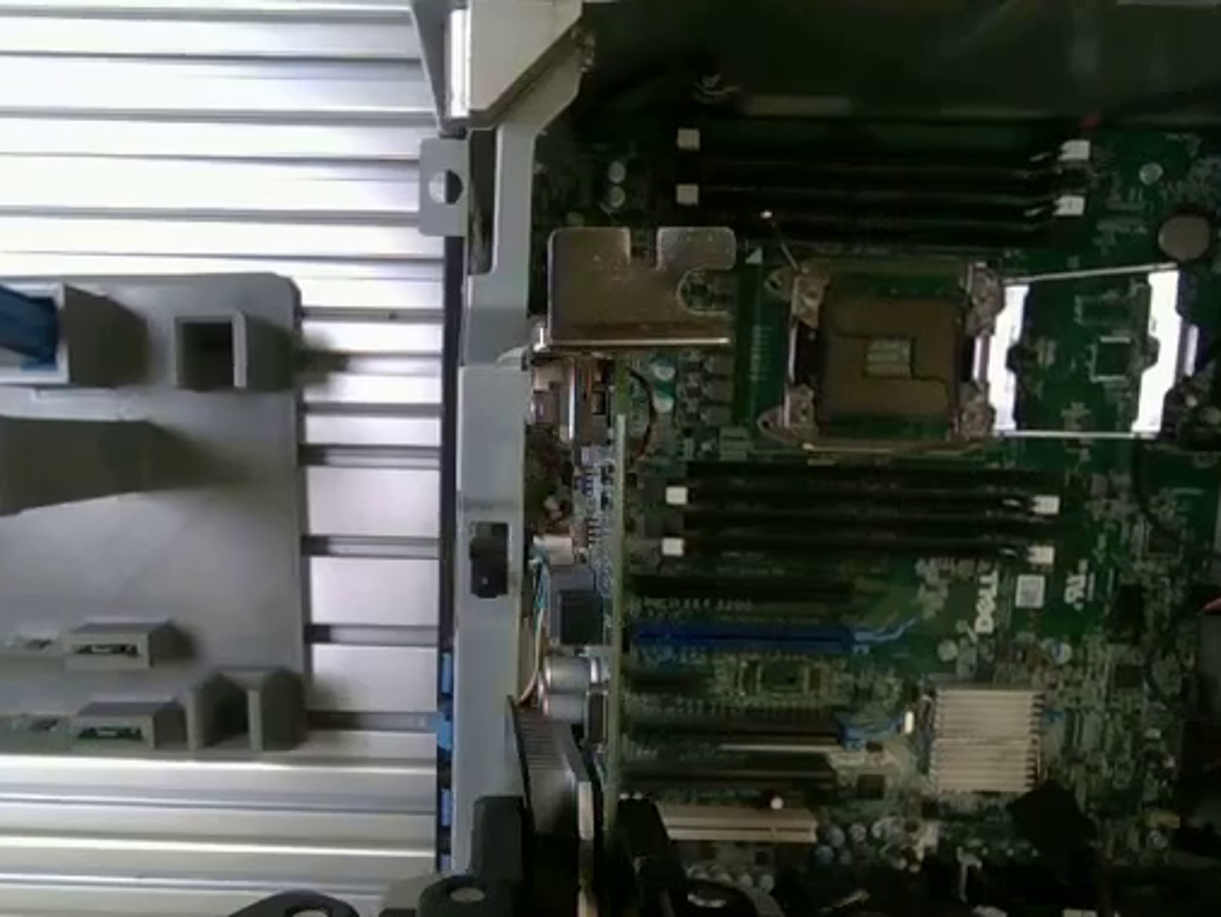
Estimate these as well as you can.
What is the true 3D distance from the motherboard seen at (894,433) to the finned silver heatsink seen at (985,751) in centimeters? No need to be exact. Reply in plain English.

14 cm or so.

need width of the finned silver heatsink seen at (985,751)
I need it in centimeters. No need to be exact. Reply in plain English.

Looks like 4 cm.

